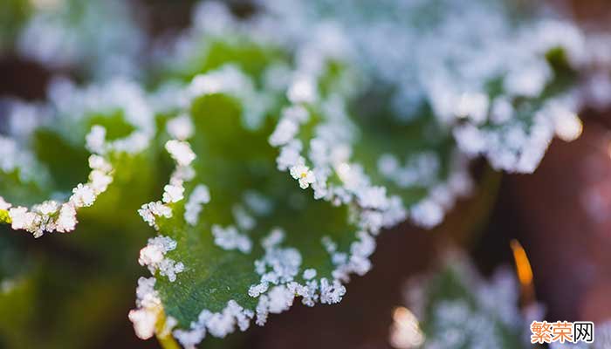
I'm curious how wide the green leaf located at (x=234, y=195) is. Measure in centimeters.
1.9
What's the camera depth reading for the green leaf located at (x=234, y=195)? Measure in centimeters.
8.2
